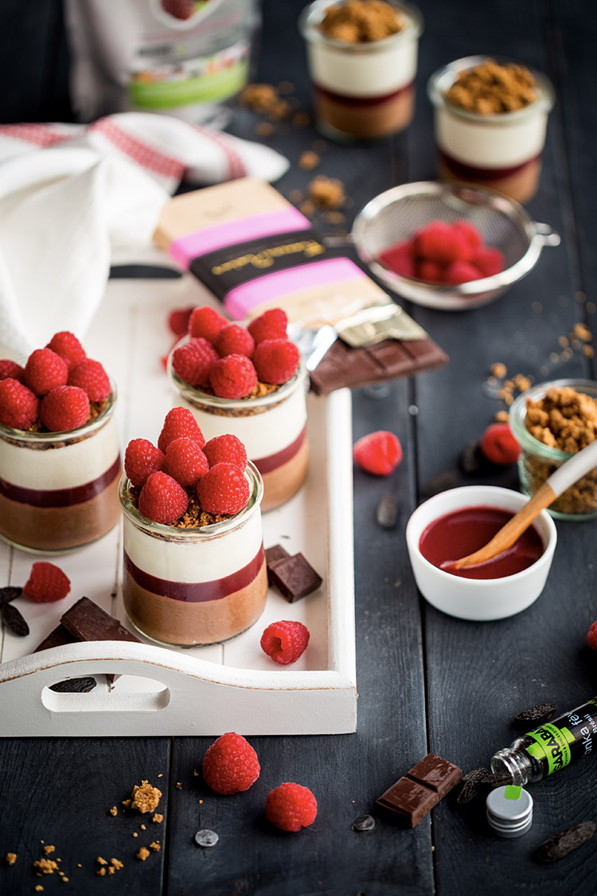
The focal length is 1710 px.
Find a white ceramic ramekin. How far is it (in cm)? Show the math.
Pixel: (478, 589)
Edge pixels: (417, 507), (528, 606)
Size in pixels = √((528 - 417)² + (606 - 507)²) = 149 px
Real size ≈ 6.9 cm
Distance from the camera = focal length × real size / size in pixels = 1710 × 6.9 / 149 = 79.2 cm
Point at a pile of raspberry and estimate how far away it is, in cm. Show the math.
Pixel: (236, 354)
Edge pixels: (172, 355), (298, 352)
Size in pixels = √((298 - 172)² + (355 - 352)²) = 126 px
Real size ≈ 5.9 cm
Distance from the camera = focal length × real size / size in pixels = 1710 × 5.9 / 126 = 80.1 cm
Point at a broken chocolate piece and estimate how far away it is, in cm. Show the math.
Pixel: (421, 788)
Edge pixels: (390, 810), (453, 764)
Size in pixels = √((453 - 390)² + (810 - 764)²) = 78 px
Real size ≈ 3.3 cm
Distance from the camera = focal length × real size / size in pixels = 1710 × 3.3 / 78 = 72.3 cm
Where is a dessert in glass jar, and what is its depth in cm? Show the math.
Pixel: (191, 537)
Edge pixels: (184, 408), (200, 643)
Size in pixels = √((200 - 184)² + (643 - 408)²) = 236 px
Real size ≈ 10.1 cm
Distance from the camera = focal length × real size / size in pixels = 1710 × 10.1 / 236 = 73.2 cm
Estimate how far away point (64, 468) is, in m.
0.78
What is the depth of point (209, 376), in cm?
79.7
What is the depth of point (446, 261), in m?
1.00
